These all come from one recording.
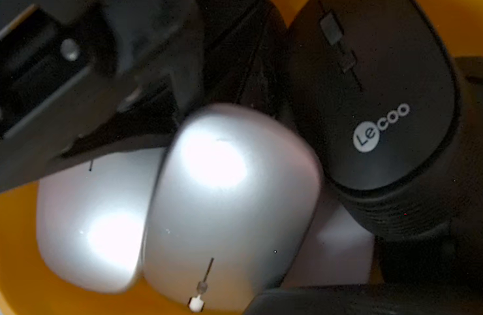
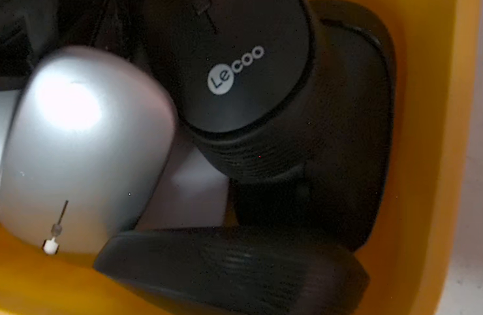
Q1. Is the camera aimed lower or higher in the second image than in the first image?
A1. lower

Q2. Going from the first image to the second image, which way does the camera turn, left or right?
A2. right

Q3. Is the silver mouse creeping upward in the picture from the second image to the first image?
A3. no

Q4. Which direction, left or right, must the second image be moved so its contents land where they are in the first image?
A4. right

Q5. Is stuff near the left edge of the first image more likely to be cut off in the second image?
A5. yes

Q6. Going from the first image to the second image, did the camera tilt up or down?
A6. down

